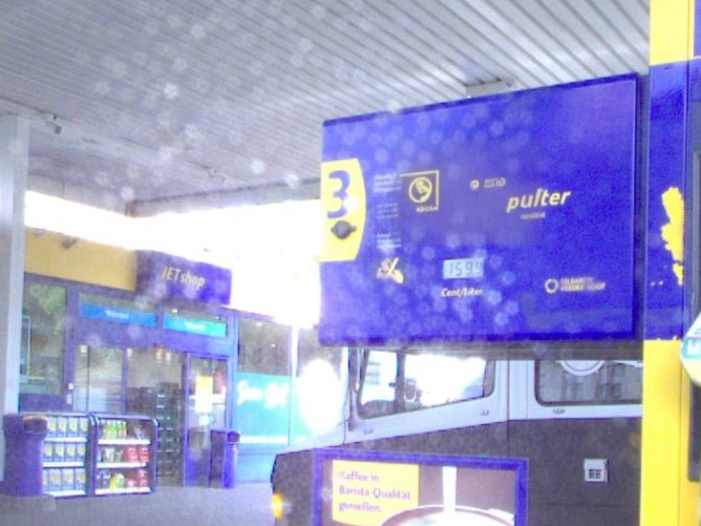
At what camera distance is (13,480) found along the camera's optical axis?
11.7m

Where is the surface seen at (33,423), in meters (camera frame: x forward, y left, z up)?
(12.24, 3.89, -1.88)

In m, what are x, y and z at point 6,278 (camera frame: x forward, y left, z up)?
(12.29, 4.18, -0.20)

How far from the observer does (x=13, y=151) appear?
41.2 ft

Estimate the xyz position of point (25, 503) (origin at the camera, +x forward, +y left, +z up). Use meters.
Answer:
(11.49, 3.77, -2.66)

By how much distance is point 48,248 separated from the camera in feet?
45.5

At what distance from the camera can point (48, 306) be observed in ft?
57.9

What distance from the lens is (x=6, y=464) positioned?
11986 millimetres

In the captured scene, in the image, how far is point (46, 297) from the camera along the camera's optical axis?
53.3 ft

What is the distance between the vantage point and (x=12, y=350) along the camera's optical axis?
1223 cm

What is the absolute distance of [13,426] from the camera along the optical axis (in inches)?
464

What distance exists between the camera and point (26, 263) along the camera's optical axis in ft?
41.1
